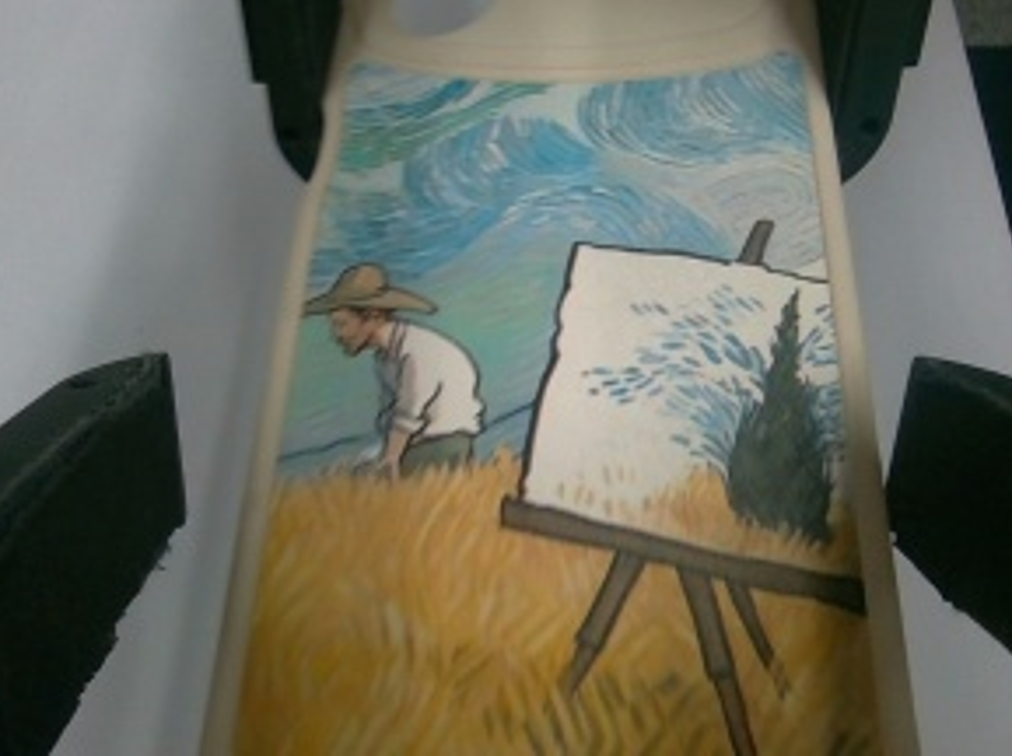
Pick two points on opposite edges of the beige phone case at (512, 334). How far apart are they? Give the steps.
True span: about 7.8 cm
Opposite edges: (278, 334), (859, 334)
Span in the image = 859 - 278 = 581 px
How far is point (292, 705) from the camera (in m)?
0.087
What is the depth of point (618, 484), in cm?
9.4
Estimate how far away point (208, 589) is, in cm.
19.8
